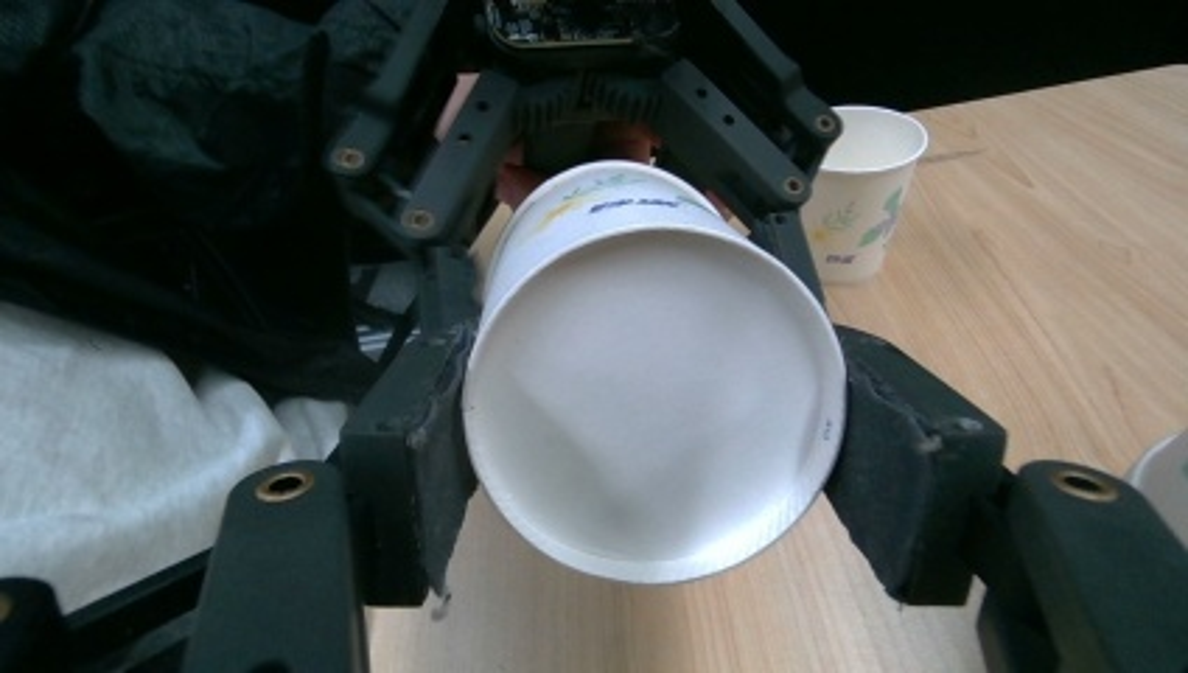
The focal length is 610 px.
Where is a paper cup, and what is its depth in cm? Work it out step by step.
Pixel: (654, 396)
Endpoints: (516, 529), (758, 246)
Apparent span = √((758 - 516)² + (529 - 246)²) = 372 px
Actual span ≈ 5.0 cm
Depth = focal length · actual span / apparent span = 610 · 5.0 / 372 = 8.2 cm
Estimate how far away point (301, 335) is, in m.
0.35
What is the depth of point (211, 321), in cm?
28.8
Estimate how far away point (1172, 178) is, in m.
0.37
